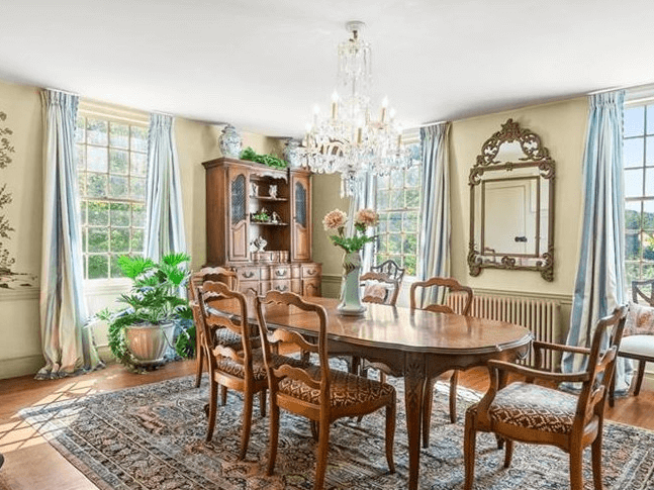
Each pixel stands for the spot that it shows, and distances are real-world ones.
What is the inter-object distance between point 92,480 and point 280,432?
1143 millimetres

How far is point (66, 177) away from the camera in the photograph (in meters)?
4.45

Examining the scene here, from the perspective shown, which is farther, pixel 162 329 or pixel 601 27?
pixel 162 329

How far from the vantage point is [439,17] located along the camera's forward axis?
290cm

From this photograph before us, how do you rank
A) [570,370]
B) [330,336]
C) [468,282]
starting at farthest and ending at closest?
[468,282], [570,370], [330,336]

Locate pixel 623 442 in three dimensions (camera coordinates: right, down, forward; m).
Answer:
(1.89, 1.26, 3.16)

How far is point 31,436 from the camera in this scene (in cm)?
309

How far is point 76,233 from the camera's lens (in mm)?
4509

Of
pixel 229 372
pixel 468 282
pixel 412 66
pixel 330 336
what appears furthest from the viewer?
pixel 468 282

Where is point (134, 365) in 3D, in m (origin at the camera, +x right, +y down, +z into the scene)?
(-1.82, 1.14, 4.55)

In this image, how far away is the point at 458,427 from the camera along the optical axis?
10.9 ft

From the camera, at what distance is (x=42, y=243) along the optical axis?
174 inches

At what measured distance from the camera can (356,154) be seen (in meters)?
3.31

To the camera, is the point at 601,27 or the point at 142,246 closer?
the point at 601,27

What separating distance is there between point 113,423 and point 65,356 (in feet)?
4.97

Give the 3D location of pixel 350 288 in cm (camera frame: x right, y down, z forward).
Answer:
(15, 28, 319)

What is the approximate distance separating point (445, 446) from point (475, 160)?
3231 mm

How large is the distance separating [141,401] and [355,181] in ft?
7.68

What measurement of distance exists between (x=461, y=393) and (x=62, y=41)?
4.01 m

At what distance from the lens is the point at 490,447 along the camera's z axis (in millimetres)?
3019

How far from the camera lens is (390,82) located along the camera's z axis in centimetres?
409

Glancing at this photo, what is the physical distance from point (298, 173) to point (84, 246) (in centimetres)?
266

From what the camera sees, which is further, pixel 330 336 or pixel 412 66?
pixel 412 66
